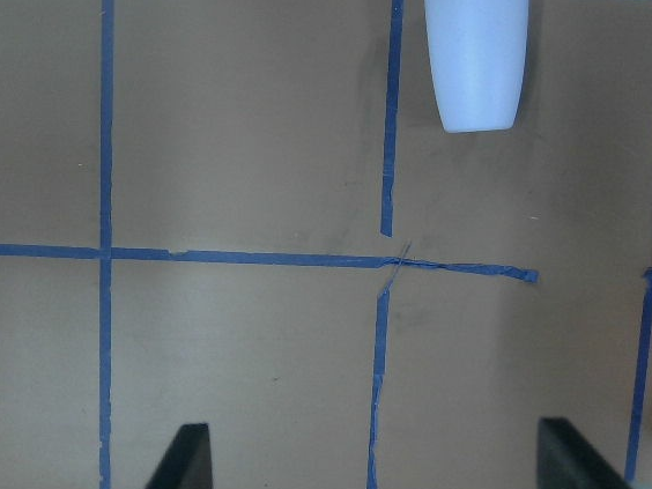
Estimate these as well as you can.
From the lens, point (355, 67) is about 453 mm away.
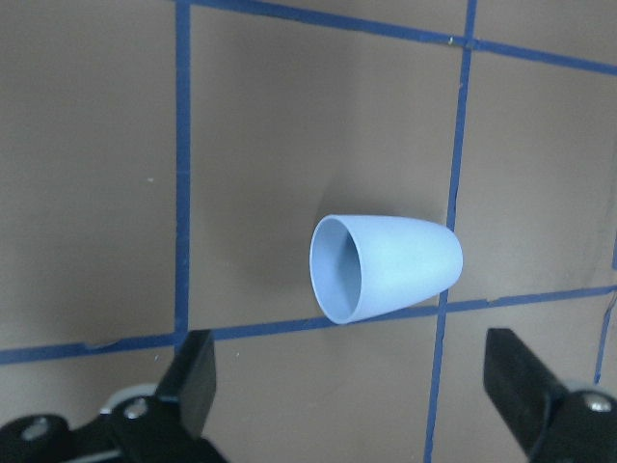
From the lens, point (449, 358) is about 415 mm away.
